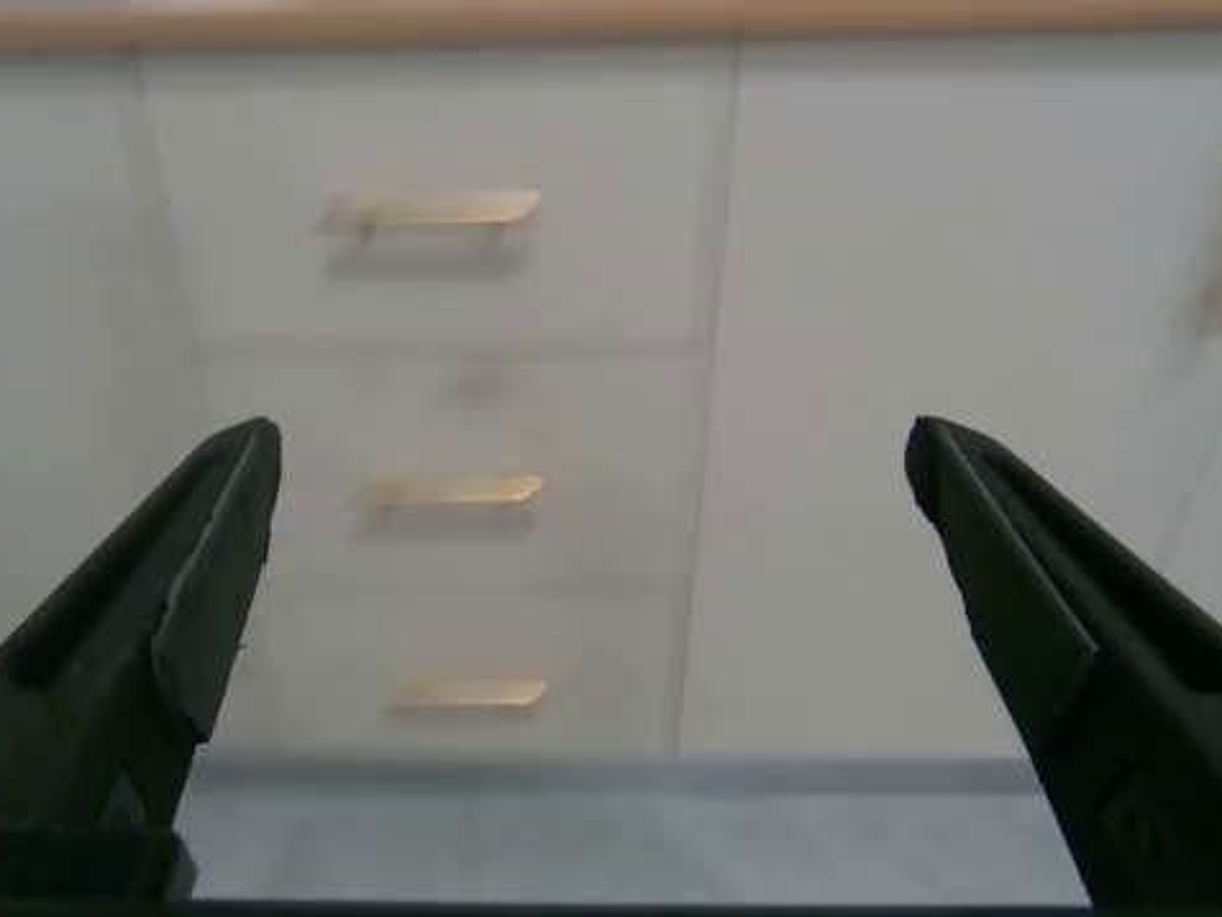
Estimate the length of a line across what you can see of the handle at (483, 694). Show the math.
Actual size ≈ 14.3 cm
Edges: (398, 694), (544, 694)
Size in the image = 544 - 398 = 146 px
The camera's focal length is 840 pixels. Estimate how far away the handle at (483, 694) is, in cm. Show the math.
Depth = focal length · actual size / size in the image = 840 · 14.3 / 146 = 82.3 cm
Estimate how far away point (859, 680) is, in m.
0.819
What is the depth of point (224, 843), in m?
0.838
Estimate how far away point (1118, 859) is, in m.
0.082
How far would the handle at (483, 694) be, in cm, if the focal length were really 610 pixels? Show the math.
Depth = focal length · actual size / size in the image = 610 · 14.3 / 146 = 59.7 cm
